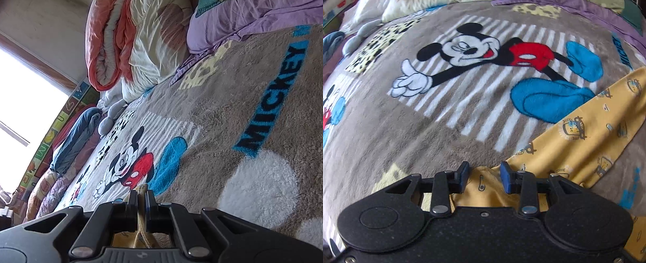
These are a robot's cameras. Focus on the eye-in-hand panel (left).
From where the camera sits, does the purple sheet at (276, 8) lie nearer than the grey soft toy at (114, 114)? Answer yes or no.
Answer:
yes
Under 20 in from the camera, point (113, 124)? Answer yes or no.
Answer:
no
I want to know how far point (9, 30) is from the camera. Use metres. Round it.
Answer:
about 1.38 m
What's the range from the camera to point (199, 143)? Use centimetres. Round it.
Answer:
about 24 cm
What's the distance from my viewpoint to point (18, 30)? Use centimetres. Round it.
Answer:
about 142 cm
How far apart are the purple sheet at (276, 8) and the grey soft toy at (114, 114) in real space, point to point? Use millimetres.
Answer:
about 987 mm
